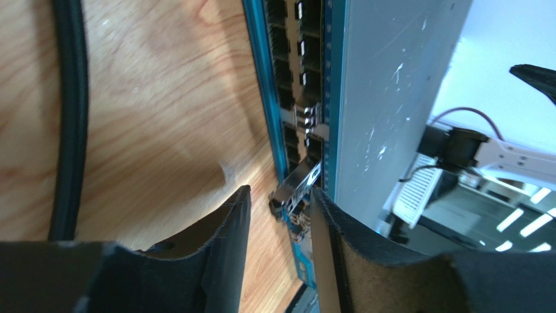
(1) Depth check: which is nearer the camera, the point at column 110, row 18 or the single plug at column 295, row 190?
Solution: point at column 110, row 18
(2) So how far is the point at column 139, row 243 from the single plug at column 295, row 190 (cm)?
Solution: 8
(3) Which is the closer of the two, the point at column 123, row 20 or the point at column 277, row 75?
Solution: point at column 123, row 20
